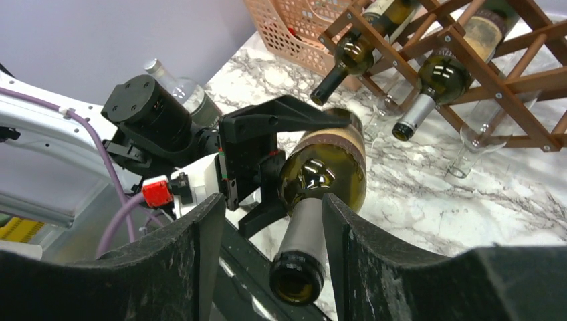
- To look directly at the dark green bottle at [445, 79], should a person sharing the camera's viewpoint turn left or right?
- Right.
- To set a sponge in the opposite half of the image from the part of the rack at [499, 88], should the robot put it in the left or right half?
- Left.
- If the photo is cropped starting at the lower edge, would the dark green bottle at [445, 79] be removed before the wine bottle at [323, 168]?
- No.
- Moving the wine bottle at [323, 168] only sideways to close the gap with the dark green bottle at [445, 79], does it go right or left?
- Right.
